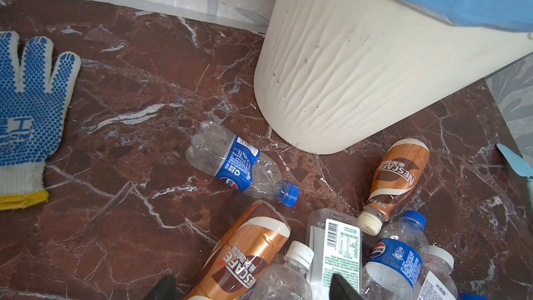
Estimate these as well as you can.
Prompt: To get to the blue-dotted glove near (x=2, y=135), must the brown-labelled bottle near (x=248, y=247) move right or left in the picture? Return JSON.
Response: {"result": "left"}

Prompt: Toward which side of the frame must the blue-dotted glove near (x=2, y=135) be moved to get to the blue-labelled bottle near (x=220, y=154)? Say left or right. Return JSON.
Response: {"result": "right"}

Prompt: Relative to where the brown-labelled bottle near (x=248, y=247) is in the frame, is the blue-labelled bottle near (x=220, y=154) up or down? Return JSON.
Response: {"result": "up"}

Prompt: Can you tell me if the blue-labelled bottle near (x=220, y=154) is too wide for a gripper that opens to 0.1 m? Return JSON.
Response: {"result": false}

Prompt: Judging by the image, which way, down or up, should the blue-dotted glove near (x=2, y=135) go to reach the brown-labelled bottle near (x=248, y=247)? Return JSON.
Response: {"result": "down"}

